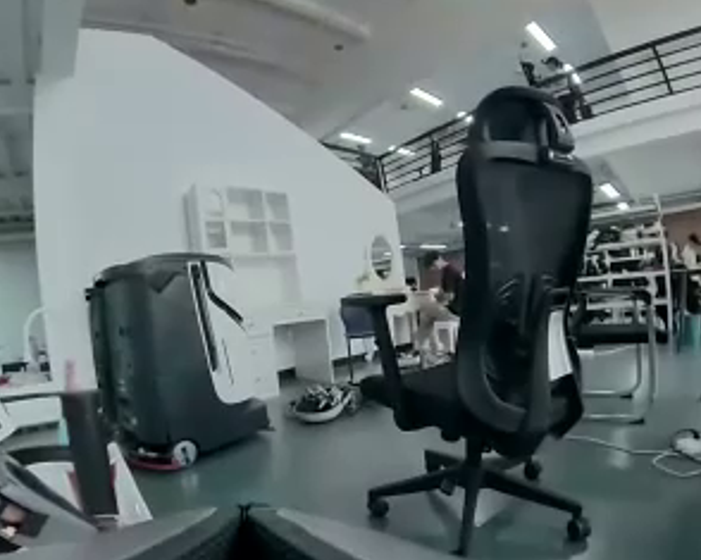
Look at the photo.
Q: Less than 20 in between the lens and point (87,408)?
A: yes
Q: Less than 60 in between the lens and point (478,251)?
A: yes
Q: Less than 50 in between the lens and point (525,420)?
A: yes
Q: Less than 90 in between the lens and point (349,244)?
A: no
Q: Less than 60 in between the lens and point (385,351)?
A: yes
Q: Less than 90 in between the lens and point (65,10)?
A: yes
